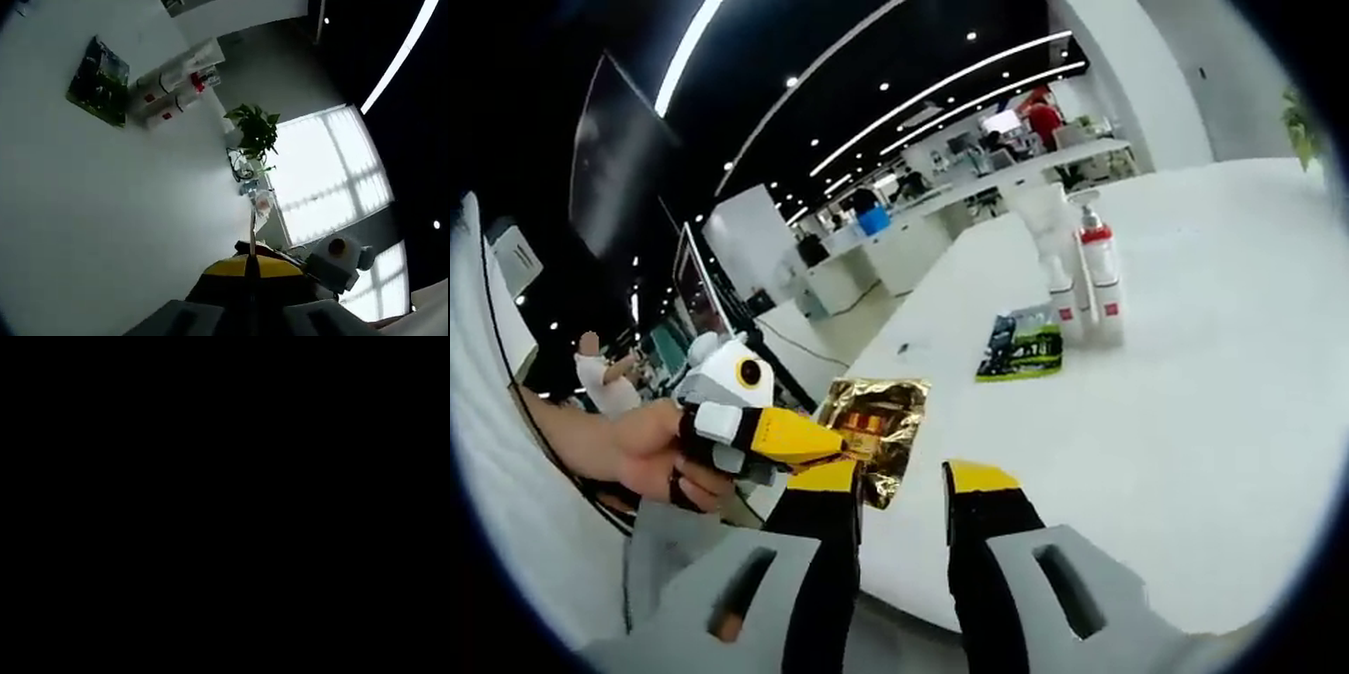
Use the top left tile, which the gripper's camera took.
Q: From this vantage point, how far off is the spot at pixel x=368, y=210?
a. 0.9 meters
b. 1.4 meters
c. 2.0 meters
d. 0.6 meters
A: c.
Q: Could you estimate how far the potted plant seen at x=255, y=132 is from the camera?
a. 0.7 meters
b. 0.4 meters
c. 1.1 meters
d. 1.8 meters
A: c.
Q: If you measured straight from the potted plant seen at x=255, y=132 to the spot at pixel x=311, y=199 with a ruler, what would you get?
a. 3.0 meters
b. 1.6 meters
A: b.
